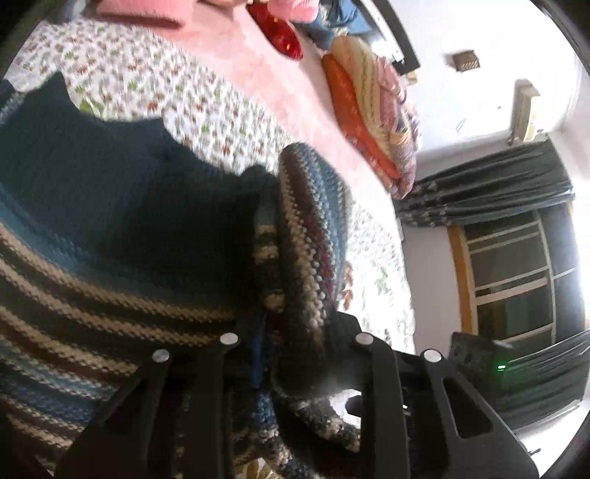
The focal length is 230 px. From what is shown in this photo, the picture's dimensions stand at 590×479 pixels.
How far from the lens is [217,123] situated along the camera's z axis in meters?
0.23

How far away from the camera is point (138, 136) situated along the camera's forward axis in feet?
0.46

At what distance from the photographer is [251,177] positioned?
221mm

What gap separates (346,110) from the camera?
0.63 metres

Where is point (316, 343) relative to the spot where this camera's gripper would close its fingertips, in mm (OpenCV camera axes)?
(9, 9, -40)

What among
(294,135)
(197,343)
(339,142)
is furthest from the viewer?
(339,142)

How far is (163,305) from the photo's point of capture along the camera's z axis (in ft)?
0.41

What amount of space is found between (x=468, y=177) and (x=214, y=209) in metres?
2.97

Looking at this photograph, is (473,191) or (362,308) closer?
(362,308)

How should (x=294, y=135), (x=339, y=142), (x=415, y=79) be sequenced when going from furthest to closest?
(x=415, y=79)
(x=339, y=142)
(x=294, y=135)

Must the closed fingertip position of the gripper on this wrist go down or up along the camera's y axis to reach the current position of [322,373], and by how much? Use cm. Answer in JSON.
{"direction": "down", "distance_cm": 2.1}

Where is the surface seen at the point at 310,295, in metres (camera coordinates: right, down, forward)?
(0.007, 0.025, 0.104)

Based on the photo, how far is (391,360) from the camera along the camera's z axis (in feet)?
0.21

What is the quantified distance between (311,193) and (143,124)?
16.0 cm

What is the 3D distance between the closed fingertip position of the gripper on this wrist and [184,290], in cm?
7.7

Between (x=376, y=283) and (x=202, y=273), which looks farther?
(x=376, y=283)

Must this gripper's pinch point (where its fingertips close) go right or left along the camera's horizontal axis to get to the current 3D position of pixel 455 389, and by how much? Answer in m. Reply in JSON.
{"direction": "right", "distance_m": 0.053}

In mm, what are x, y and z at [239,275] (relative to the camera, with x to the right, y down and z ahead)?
(-45, 26, 175)

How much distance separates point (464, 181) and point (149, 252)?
299.6 cm

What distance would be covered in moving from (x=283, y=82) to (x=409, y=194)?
2588mm

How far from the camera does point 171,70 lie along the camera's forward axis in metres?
0.18

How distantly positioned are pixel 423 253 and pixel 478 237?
29.70 inches

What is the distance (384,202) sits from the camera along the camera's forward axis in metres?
0.83

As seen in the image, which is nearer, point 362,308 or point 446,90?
point 362,308

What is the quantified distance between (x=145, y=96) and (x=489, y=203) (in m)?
2.88

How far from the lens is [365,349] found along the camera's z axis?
0.07 metres

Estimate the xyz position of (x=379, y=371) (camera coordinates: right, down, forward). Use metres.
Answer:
(0.027, 0.042, 0.061)
